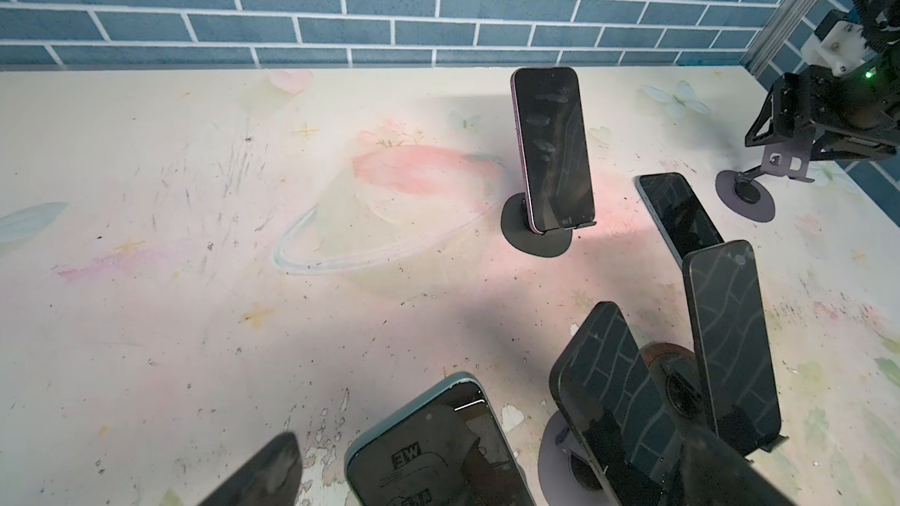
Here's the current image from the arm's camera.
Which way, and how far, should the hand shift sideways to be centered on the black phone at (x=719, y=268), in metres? right by 0.177 meters
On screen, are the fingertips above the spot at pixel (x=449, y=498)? yes
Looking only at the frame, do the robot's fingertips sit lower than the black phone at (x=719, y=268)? yes
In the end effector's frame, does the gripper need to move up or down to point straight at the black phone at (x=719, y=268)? down
